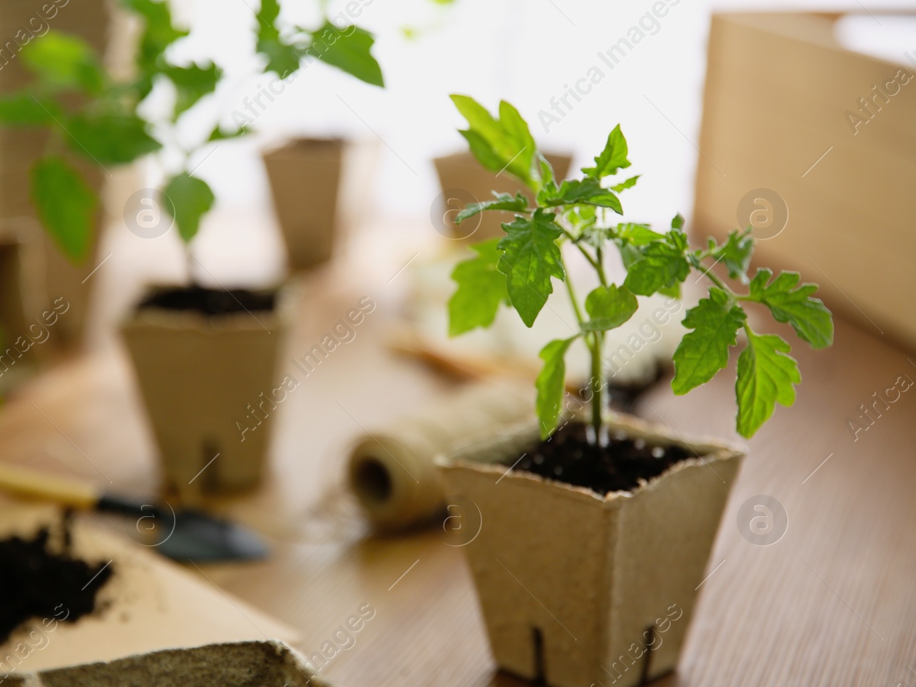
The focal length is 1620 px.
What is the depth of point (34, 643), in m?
0.55
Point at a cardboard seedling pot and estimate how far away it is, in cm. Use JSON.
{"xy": [591, 561], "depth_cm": 49.5}
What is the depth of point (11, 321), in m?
0.81
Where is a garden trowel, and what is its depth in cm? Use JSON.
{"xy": [145, 512], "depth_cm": 66.1}
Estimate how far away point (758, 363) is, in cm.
46.0
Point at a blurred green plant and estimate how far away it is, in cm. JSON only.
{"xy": [120, 110], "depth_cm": 63.6}
